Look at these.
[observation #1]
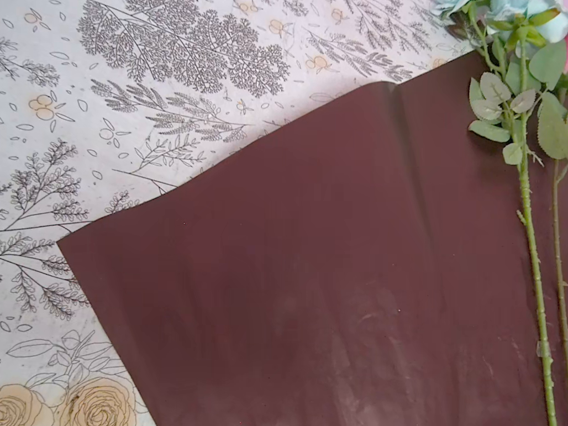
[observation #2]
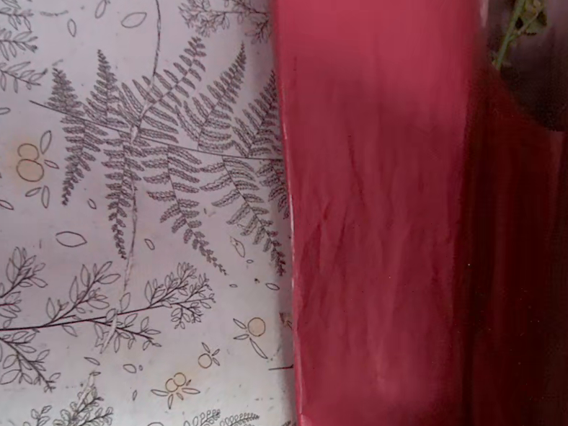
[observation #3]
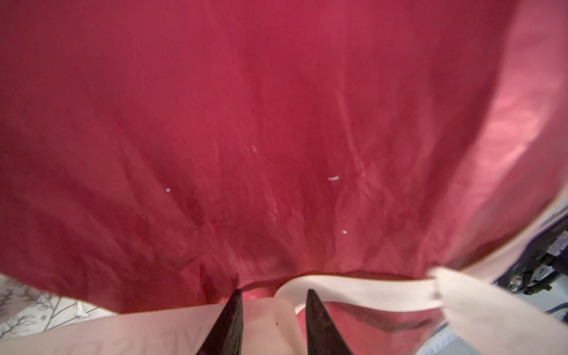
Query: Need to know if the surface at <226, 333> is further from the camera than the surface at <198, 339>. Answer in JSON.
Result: {"value": false}
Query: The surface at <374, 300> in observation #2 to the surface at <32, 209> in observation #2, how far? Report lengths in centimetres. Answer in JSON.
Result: {"value_cm": 14.7}
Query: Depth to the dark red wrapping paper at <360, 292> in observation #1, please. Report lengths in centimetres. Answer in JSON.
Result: {"value_cm": 26.1}
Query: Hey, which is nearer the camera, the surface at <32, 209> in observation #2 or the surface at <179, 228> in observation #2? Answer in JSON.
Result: {"value": "surface at <32, 209> in observation #2"}
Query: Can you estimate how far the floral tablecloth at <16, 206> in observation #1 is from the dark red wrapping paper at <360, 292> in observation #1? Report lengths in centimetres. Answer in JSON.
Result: {"value_cm": 22.0}
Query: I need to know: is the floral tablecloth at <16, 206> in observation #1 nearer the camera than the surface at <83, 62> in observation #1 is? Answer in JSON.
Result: {"value": true}
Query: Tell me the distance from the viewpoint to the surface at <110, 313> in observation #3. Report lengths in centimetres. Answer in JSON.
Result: {"value_cm": 11.3}
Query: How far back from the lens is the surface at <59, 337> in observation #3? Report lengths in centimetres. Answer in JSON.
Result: {"value_cm": 9.6}
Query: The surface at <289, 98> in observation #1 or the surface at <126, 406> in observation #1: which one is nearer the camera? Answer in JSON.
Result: {"value": "surface at <126, 406> in observation #1"}
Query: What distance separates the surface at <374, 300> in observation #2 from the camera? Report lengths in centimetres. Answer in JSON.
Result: {"value_cm": 22.1}
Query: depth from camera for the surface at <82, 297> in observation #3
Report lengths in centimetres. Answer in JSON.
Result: {"value_cm": 10.3}
